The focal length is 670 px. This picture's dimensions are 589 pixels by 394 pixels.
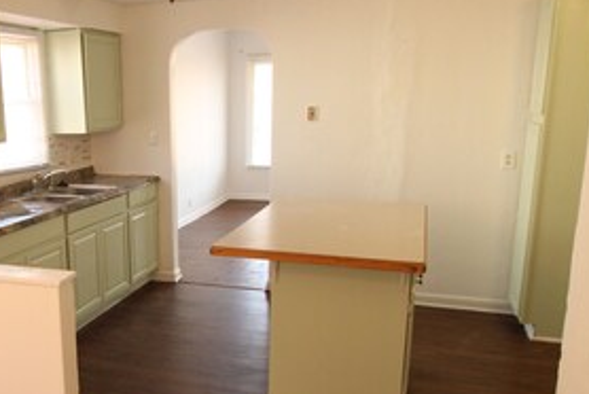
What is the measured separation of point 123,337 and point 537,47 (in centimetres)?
318

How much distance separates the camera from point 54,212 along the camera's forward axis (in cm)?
387

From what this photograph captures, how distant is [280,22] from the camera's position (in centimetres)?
512

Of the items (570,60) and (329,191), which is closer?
(570,60)

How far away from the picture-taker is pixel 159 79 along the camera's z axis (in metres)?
5.34

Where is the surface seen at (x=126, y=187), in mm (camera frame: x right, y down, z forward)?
(-1252, -76, 4887)

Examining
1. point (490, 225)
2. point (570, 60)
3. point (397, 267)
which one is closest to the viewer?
point (397, 267)

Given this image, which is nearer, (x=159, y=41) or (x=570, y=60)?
(x=570, y=60)

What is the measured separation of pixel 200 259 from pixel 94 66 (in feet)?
7.33

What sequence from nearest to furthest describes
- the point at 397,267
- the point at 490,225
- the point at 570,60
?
the point at 397,267
the point at 570,60
the point at 490,225

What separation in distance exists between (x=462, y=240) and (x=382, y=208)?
1.17 metres

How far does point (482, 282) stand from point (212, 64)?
16.7 ft

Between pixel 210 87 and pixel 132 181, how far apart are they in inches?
154

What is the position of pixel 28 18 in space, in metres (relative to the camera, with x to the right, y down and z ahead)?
(-1.72, -1.17, 4.24)

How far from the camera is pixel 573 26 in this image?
169 inches

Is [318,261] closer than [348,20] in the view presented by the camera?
Yes

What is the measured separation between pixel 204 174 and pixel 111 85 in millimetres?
3638

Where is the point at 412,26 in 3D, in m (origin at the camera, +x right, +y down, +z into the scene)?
(0.73, -1.12, 4.95)

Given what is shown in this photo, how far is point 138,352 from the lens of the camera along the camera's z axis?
3952mm

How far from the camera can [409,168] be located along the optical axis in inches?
200

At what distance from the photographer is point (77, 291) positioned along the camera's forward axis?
4.10 metres

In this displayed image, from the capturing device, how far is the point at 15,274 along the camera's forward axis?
2.39 meters

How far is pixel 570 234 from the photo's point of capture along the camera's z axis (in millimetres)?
4440
